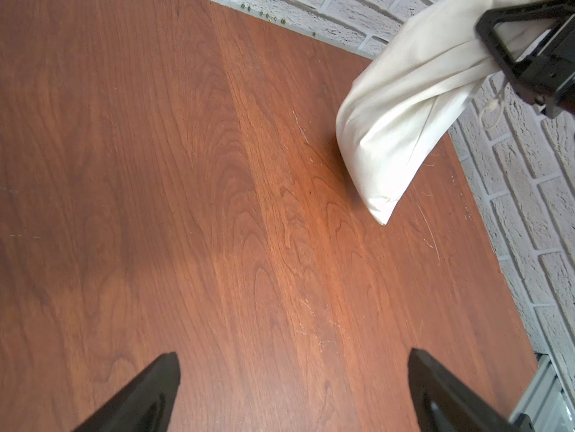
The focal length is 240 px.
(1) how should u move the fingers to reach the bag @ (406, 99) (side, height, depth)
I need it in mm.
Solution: 125 mm to the right; 81 mm up; 236 mm forward
